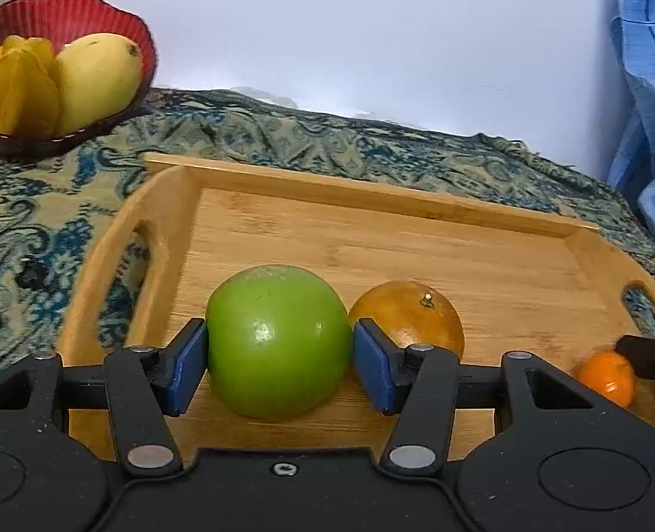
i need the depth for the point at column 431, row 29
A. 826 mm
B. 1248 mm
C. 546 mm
C

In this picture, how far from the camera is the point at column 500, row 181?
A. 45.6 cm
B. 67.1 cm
A

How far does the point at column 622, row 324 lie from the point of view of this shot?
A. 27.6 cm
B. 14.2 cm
A

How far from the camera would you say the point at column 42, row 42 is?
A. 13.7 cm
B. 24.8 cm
B

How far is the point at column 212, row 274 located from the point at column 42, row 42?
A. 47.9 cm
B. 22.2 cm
B

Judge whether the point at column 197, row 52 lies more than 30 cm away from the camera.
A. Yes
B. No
A

